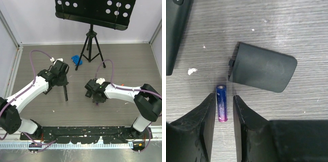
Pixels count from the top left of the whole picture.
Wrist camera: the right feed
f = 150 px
width of the loose black battery cover near (262, 67)? Measure in mm. Roughly is fine. 38mm
Roughly how long would you say the loose black battery cover near (262, 67) is? Measure in mm. Roughly is fine. 60mm
Of the loose black battery cover near (262, 67) and the purple battery near (221, 108), which is a longer way from the camera? The purple battery
